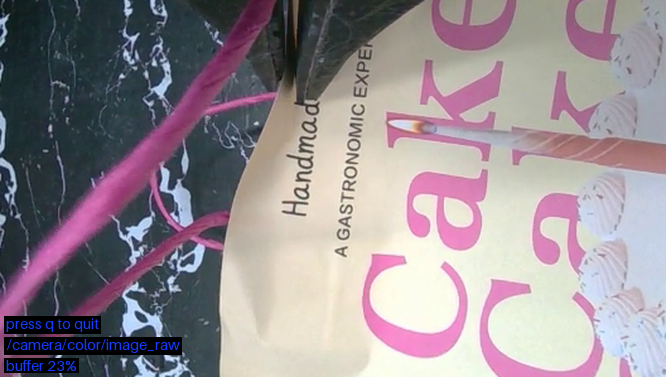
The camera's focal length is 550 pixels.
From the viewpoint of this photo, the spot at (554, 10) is 15.9 cm away.
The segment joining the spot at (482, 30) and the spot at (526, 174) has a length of 4.5 cm.
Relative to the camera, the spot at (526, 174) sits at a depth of 16.5 cm.
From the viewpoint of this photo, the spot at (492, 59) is 16.6 cm away.
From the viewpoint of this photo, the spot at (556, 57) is 16.0 cm away.
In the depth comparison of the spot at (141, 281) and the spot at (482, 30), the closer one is the spot at (482, 30).
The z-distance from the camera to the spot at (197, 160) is 30.1 cm.
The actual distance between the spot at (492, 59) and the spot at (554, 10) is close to 2.1 cm.
